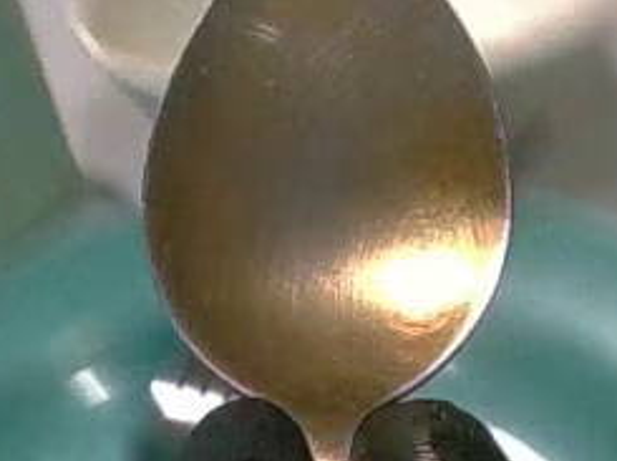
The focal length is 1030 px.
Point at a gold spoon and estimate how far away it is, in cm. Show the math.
Pixel: (331, 177)
Edges: (202, 359), (455, 10)
Apparent size = √((455 - 202)² + (359 - 10)²) = 431 px
True size ≈ 5.0 cm
Depth = focal length · true size / apparent size = 1030 · 5.0 / 431 = 11.9 cm
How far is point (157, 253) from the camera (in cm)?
11.9
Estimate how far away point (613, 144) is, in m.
0.278
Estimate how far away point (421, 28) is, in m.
0.119
